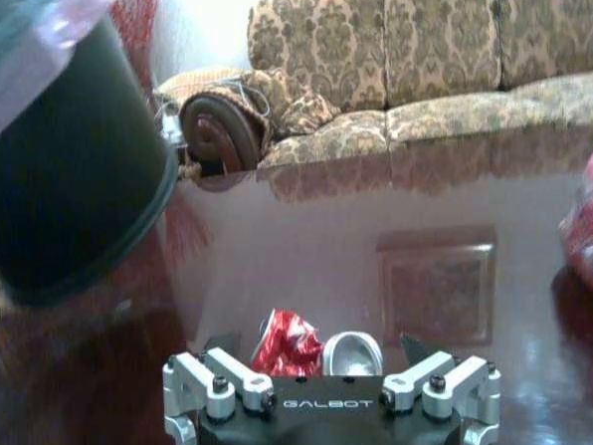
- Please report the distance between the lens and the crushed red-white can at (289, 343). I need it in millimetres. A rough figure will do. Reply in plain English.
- Roughly 284 mm from the viewpoint.
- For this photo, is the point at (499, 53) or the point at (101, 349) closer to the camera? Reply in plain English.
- The nearer one is the point at (101, 349).
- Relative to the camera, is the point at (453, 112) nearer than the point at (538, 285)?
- No.
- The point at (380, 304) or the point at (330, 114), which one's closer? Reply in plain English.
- That's the point at (380, 304).
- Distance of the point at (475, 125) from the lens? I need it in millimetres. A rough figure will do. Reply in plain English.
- Estimated at 1145 mm.
